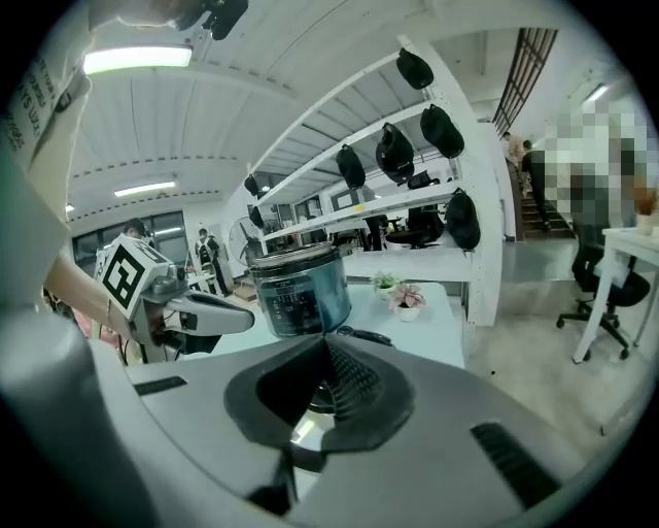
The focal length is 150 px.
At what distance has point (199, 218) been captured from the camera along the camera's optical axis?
364.7 centimetres

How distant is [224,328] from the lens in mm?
142

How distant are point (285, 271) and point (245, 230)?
7.764ft

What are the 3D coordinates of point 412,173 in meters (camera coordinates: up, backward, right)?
(0.416, -0.639, 0.412)

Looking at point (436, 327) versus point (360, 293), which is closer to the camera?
point (436, 327)

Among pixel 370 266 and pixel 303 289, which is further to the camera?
pixel 370 266

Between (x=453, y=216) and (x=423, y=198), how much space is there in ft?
0.563

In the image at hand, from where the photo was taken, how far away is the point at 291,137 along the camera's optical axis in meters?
1.190

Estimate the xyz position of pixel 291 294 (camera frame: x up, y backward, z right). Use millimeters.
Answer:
(-68, -303, -70)

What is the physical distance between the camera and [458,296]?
115.4 centimetres

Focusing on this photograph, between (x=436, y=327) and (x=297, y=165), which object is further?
(x=297, y=165)

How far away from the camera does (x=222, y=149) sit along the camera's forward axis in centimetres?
219.2

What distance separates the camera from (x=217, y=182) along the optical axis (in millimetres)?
3332

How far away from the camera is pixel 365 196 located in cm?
106.9

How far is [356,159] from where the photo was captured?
0.763m

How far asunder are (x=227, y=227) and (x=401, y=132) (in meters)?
4.885

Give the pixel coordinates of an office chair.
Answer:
[622, 294]

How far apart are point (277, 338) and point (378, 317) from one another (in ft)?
0.924
